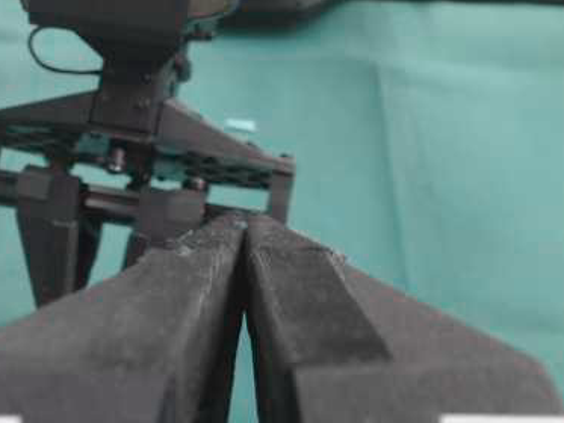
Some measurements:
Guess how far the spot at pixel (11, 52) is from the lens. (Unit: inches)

25.6in.

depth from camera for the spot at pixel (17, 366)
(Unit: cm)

5.9cm.

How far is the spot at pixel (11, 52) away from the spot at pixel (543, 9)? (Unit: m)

0.402m.

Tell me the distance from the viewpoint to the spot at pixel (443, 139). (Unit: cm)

61.7cm.

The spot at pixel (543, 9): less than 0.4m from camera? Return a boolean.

False

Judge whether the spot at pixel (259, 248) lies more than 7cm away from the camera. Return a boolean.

True

